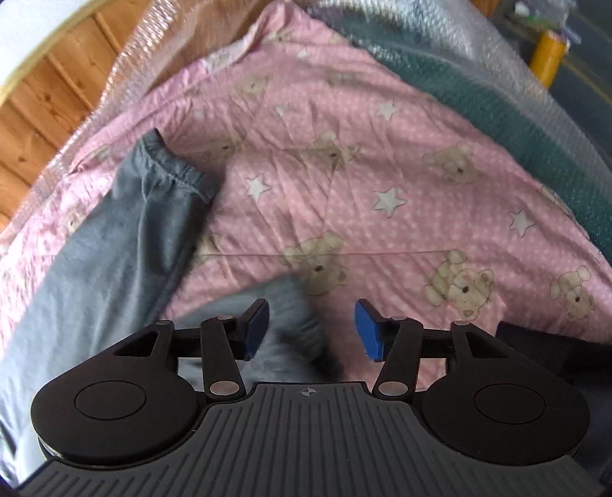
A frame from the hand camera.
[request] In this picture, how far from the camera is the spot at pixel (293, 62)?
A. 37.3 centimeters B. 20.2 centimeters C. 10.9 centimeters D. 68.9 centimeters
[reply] A.
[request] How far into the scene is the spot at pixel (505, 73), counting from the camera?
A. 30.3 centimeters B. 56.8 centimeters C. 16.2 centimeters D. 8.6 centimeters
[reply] A.
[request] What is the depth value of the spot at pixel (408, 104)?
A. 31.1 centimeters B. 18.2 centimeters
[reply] A.
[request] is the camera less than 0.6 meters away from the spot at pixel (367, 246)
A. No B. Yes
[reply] B.
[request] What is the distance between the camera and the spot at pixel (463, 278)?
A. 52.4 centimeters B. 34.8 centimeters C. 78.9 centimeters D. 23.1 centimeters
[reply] D.
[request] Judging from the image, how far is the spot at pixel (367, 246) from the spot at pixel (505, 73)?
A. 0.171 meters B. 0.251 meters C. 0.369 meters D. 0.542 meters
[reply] C.
